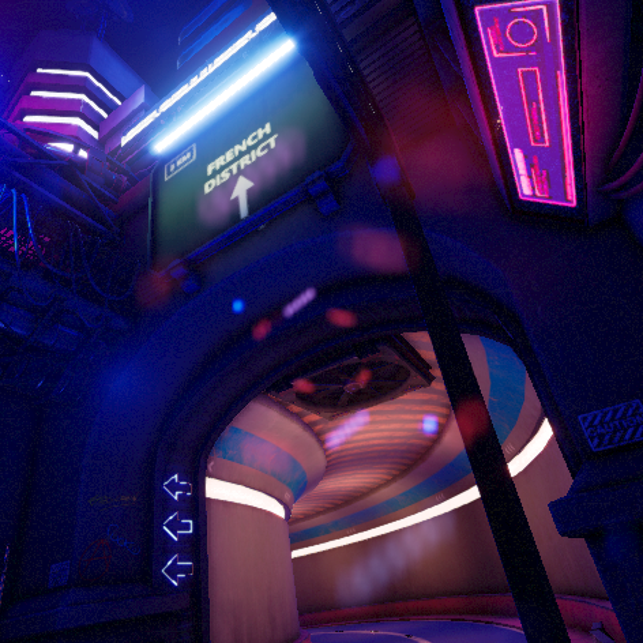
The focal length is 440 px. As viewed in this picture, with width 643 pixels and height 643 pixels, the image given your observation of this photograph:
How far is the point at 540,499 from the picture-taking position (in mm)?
22404

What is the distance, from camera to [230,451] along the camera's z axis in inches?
760

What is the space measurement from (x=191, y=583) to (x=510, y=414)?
16132mm

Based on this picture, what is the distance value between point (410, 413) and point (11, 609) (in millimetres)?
20269

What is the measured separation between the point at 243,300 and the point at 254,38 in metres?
12.6

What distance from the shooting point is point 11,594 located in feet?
41.5

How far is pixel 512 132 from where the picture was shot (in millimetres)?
7202

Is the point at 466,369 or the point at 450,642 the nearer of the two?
the point at 466,369

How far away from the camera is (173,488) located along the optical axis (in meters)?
15.9

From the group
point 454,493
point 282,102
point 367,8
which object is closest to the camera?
point 367,8

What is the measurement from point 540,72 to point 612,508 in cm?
590

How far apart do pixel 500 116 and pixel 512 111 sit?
0.79ft

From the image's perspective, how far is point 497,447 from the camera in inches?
103

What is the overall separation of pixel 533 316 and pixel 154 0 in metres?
65.2

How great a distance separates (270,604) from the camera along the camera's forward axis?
19.7 m

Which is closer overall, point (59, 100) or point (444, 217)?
point (444, 217)

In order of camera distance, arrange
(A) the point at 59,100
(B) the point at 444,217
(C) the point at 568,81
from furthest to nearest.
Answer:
(A) the point at 59,100 → (B) the point at 444,217 → (C) the point at 568,81

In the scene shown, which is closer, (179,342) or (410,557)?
(179,342)

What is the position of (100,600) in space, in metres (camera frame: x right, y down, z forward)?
(-6.24, 7.87, 11.63)

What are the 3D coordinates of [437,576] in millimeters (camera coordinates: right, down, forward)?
(10350, 22795, 36973)

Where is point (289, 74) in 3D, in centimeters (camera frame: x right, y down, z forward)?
(-102, -778, 1458)

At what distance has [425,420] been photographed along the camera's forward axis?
2720 cm

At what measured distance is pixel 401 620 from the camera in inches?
1475
